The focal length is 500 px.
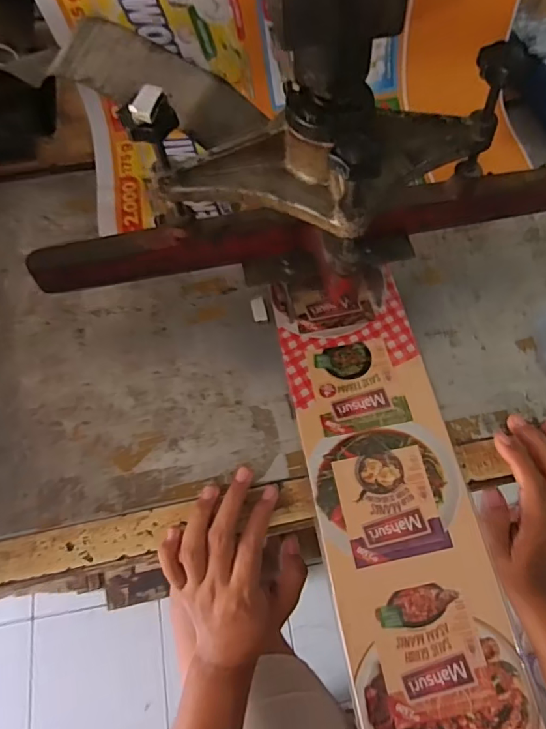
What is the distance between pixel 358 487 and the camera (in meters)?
0.40

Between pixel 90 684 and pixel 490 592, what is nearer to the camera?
pixel 490 592

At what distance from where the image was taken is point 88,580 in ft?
4.04

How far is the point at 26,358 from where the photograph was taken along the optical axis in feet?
1.60

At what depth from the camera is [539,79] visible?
587mm

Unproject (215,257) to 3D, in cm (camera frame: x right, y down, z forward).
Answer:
(-4.8, -8.9, 45.7)

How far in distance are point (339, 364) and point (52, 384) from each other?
260 mm

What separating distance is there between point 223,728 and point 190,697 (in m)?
0.04

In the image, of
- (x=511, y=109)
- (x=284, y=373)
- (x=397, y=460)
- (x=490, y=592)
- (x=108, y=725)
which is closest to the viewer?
(x=490, y=592)

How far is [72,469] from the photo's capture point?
42.5 cm

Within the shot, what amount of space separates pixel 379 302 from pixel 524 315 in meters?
0.14

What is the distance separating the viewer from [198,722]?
390mm

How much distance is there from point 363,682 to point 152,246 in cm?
37.0

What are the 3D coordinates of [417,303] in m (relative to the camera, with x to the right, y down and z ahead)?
(0.141, -0.056, 0.487)

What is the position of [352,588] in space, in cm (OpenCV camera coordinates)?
(6.0, 17.1, 36.0)

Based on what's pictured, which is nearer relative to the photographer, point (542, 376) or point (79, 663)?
point (542, 376)

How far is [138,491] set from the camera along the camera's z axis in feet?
1.35

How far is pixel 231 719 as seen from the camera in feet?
1.30

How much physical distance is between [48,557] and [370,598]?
252 mm

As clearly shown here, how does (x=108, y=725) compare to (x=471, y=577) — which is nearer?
(x=471, y=577)

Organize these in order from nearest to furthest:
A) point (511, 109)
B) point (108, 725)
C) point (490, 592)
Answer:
point (490, 592)
point (511, 109)
point (108, 725)

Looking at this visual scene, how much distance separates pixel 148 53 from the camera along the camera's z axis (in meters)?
0.45

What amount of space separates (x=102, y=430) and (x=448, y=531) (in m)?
0.30
